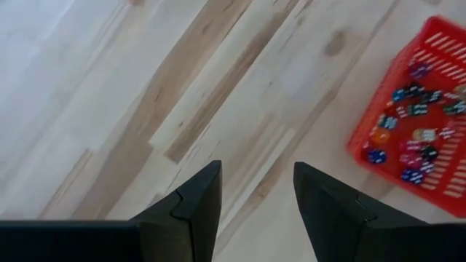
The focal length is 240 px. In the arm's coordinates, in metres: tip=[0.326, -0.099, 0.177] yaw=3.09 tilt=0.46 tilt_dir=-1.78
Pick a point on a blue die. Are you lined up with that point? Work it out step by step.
Blue die: at (376, 155)
Where the gripper would land: (233, 164)
Error right in the image ≈ 0.154 m
Error up in the image ≈ 0.010 m
Image right, in the arm's axes = (cos(yaw), sin(yaw)) = (cos(3.09), sin(3.09)) = (-0.999, 0.052)
Image up, in the arm's axes = (-sin(yaw), cos(yaw)) = (-0.052, -0.999)
Move = error right * image right + error up * image up = 0.154 * (-0.999, 0.052) + 0.010 * (-0.052, -0.999) = (-0.154, -0.002) m
Target = tip + move = (0.326, -0.099) + (-0.154, -0.002) = (0.172, -0.101) m
Length of the move = sqrt((-0.154)^2 + (-0.002)^2) = 0.154 m
Lined up (within 0.02 m)? 0.154 >= 0.02, so no
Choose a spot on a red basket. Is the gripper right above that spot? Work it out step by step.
Red basket: at (435, 48)
Where the gripper would land: (233, 164)
Error right in the image ≈ 0.203 m
Error up in the image ≈ 0.118 m
Image right, in the arm's axes = (cos(yaw), sin(yaw)) = (cos(3.09), sin(3.09)) = (-0.999, 0.052)
Image up, in the arm's axes = (-sin(yaw), cos(yaw)) = (-0.052, -0.999)
Move = error right * image right + error up * image up = 0.203 * (-0.999, 0.052) + 0.118 * (-0.052, -0.999) = (-0.209, -0.107) m
Target = tip + move = (0.326, -0.099) + (-0.209, -0.107) = (0.117, -0.206) m
Length of the move = sqrt((-0.209)^2 + (-0.107)^2) = 0.235 m
Lined up (within 0.02 m)? 0.235 >= 0.02, so no
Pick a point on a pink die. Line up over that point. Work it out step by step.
Pink die: at (410, 159)
Where the gripper would land: (233, 164)
Error right in the image ≈ 0.192 m
Error up in the image ≈ 0.005 m
Image right, in the arm's axes = (cos(yaw), sin(yaw)) = (cos(3.09), sin(3.09)) = (-0.999, 0.052)
Image up, in the arm's axes = (-sin(yaw), cos(yaw)) = (-0.052, -0.999)
Move = error right * image right + error up * image up = 0.192 * (-0.999, 0.052) + 0.005 * (-0.052, -0.999) = (-0.192, 0.005) m
Target = tip + move = (0.326, -0.099) + (-0.192, 0.005) = (0.134, -0.094) m
Length of the move = sqrt((-0.192)^2 + 0.005^2) = 0.192 m
Lined up before moving (within 0.02 m)? 0.192 >= 0.02, so no
